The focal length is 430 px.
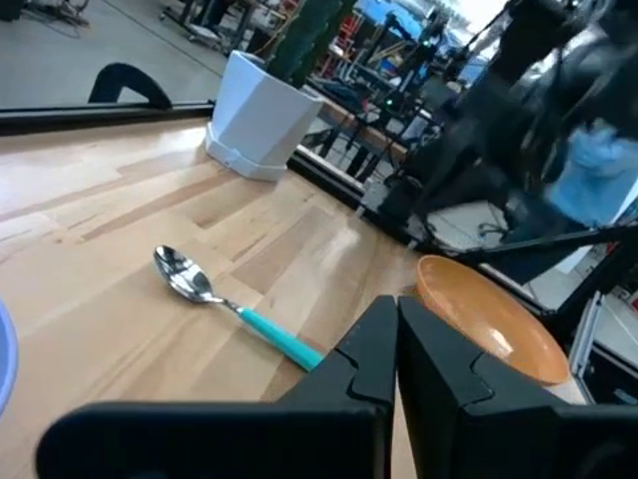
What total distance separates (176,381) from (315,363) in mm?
114

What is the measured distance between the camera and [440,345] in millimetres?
75

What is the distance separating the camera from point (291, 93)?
0.601 metres

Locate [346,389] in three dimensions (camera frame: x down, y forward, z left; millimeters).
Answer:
(21, 61, -4)

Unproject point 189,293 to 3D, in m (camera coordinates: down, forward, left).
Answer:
(0.044, 0.358, 0.103)

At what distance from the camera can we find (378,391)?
0.061 metres

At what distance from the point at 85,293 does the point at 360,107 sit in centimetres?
178.1

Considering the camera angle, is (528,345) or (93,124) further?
(528,345)

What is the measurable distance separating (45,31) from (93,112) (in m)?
3.467

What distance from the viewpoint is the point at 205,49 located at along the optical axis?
476.4cm

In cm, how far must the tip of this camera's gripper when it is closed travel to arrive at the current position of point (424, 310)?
1.6

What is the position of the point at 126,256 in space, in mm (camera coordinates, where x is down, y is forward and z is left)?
(14, 368, 155)

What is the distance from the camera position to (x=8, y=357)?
6.39 inches

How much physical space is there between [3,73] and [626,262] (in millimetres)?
2948

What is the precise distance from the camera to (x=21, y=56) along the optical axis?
8.986 feet

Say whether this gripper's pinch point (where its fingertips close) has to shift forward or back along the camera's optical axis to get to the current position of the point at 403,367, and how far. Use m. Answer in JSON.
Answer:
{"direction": "back", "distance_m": 0.020}

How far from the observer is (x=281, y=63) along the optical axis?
62.0cm

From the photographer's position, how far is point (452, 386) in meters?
0.061

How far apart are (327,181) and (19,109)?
459 mm

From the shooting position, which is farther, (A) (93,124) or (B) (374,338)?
(A) (93,124)

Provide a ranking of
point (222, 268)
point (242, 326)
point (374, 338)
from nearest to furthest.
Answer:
point (374, 338)
point (242, 326)
point (222, 268)

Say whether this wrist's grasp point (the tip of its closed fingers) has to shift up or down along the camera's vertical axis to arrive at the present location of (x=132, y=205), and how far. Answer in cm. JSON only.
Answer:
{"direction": "up", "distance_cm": 5.3}

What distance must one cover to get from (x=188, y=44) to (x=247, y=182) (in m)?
4.865

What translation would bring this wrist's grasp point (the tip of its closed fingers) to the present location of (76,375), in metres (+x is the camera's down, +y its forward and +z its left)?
(0.059, 0.153, 0.160)

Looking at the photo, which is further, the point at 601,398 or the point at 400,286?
the point at 601,398

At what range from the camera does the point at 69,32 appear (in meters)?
3.523

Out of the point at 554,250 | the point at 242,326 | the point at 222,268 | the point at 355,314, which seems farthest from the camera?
the point at 554,250
